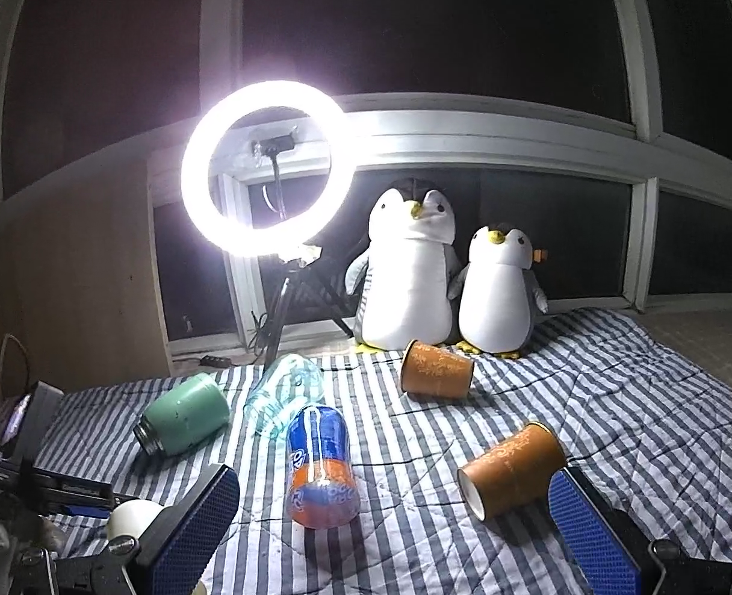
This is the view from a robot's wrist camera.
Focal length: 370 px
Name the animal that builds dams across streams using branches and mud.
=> Beavers build dams across streams using branches and mud.
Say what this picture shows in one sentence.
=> Two penguin plush toys and a lit ring light stand behind a striped cloth with cups and bottle-like containers lying on it.
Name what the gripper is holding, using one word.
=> Nothing
Find the depth of the point at 221,194. (in cm) Roughly is fine. Tell me briefly.
=> Roughly 60cm from the viewpoint.
Please compare the point at pixel 322,470 and the point at 182,458 and say which is nearer to the camera. Tell me briefly.
=> The nearer one is the point at pixel 322,470.
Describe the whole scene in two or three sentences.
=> A blue-grey and white striped cloth holds two orange-brown cups, a green container, a clear teal container and a piece with a blue and orange label, all lying on their sides. Behind them are two penguin plush toys and a glowing ring light on a tripod, in front of dark windows. Two gripper fingers with blue pads reach in from the bottom of the view.
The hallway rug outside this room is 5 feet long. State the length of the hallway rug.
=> 5 feet
